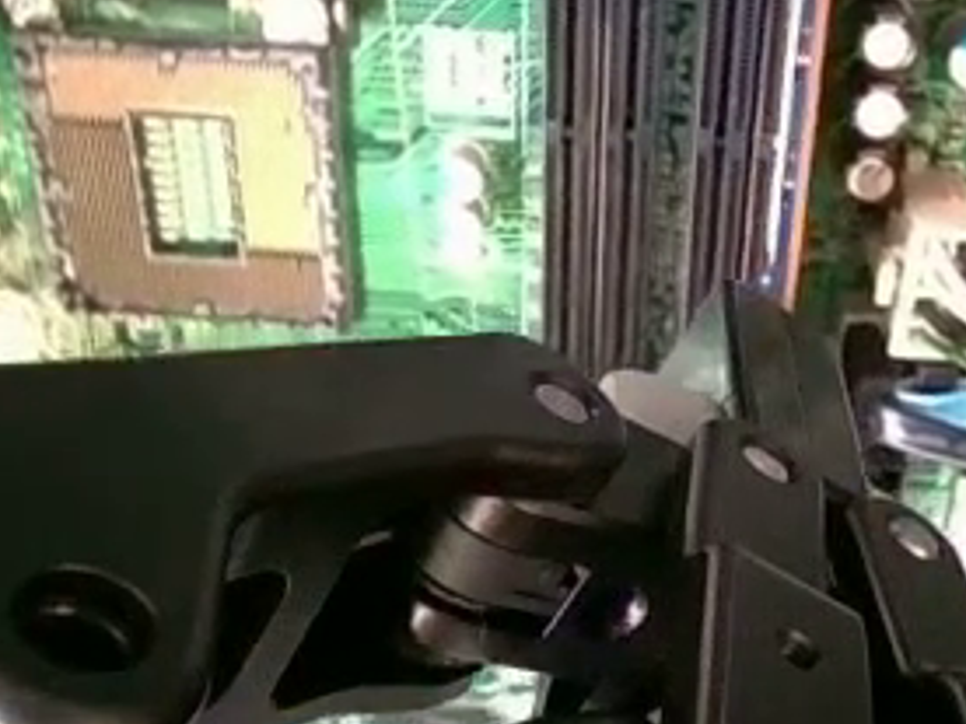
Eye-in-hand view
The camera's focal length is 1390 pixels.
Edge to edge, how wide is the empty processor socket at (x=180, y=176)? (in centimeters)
Around 4.1 cm across.

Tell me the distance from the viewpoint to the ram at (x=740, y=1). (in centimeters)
Somewhere near 17.8 cm.

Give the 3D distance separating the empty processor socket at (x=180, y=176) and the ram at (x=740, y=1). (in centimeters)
Around 8.4 cm.

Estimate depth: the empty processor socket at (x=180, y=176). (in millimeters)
Looks like 197 mm.

